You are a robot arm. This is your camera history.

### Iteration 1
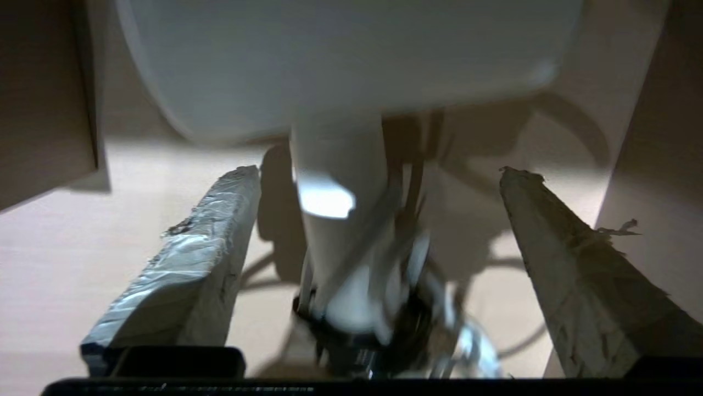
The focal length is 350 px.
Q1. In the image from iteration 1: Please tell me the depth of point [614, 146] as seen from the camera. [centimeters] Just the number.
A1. 28.4


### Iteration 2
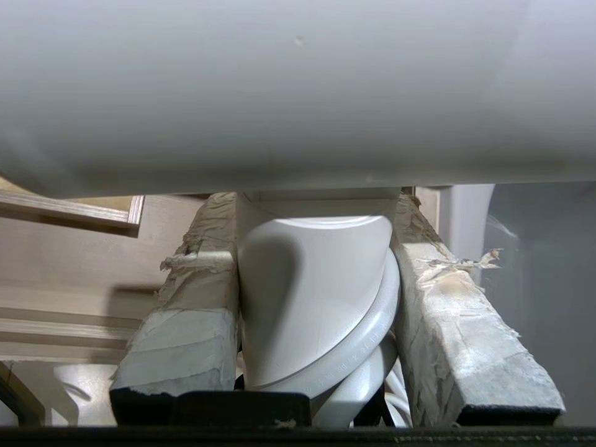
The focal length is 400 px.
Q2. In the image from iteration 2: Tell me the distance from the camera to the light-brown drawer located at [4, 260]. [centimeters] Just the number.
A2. 60.5

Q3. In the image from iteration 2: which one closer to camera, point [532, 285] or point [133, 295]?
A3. point [133, 295]


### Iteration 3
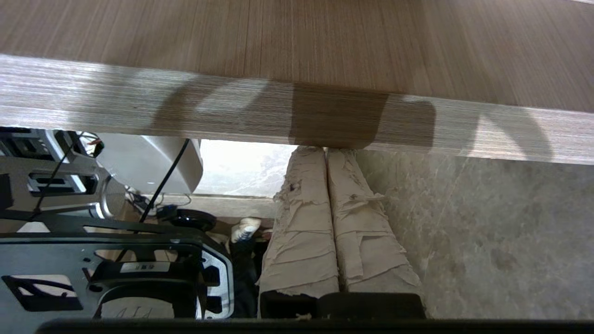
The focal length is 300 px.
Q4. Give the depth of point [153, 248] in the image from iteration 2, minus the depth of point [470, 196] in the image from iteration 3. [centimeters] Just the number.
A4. 30.2

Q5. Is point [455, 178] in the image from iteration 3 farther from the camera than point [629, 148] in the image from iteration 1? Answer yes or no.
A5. Yes

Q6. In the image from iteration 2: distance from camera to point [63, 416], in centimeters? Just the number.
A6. 82.3

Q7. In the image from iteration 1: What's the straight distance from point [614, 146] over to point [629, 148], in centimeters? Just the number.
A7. 1.1

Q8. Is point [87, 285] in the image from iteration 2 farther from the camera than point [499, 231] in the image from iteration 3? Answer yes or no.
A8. Yes

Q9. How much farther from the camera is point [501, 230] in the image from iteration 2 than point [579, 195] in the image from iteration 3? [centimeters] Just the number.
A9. 82.4

